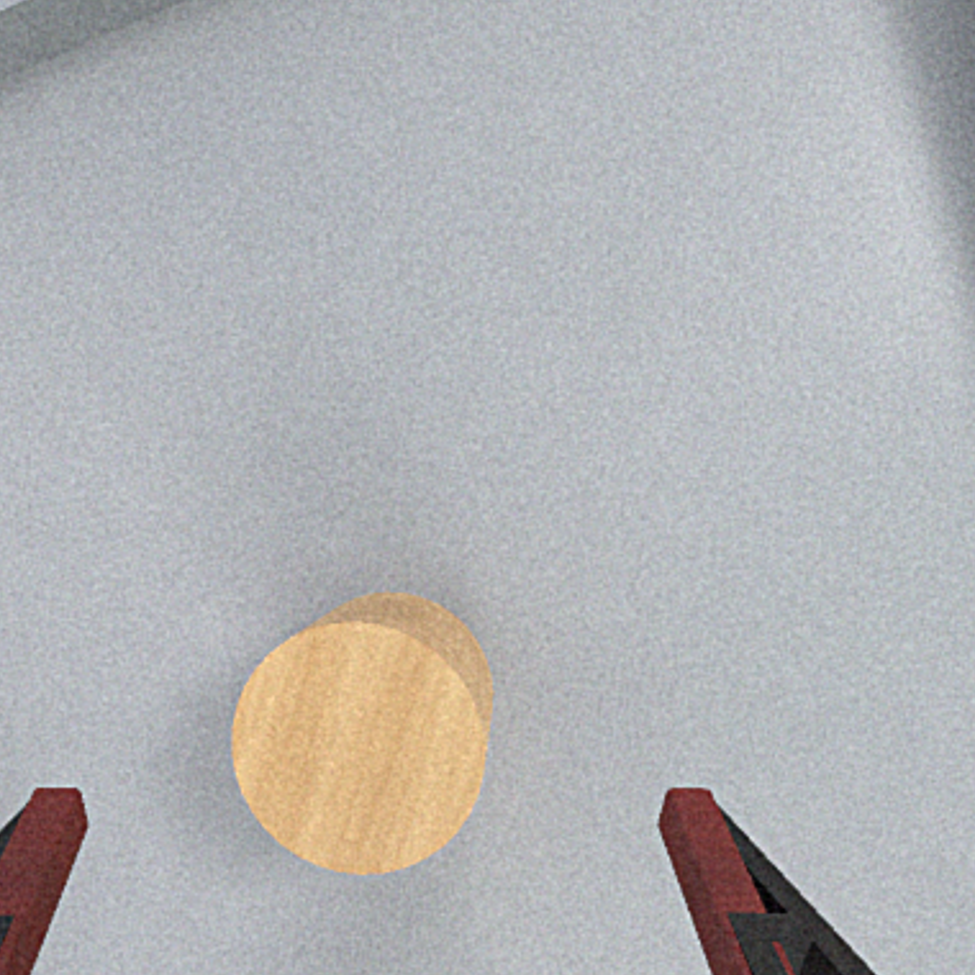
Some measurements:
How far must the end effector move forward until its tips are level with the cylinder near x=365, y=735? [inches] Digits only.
0.8
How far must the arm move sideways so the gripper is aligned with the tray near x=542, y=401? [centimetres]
right: 3.2
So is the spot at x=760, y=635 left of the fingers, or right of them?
right
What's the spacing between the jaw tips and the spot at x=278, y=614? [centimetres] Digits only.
6.8
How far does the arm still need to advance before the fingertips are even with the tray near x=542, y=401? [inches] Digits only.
2.9
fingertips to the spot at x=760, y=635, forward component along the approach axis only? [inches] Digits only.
1.9
